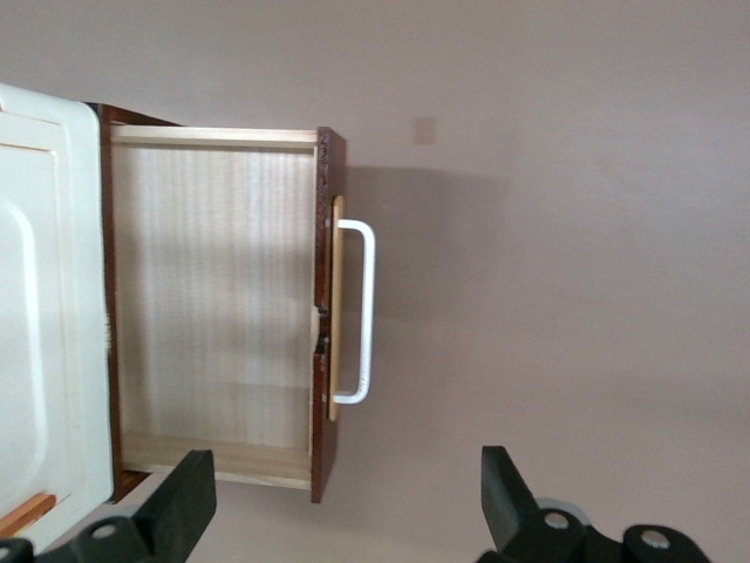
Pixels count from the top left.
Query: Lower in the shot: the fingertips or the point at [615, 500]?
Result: The point at [615, 500].
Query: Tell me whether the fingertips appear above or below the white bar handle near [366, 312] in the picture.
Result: Below.
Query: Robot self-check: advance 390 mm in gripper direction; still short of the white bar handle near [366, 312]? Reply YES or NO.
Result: NO.
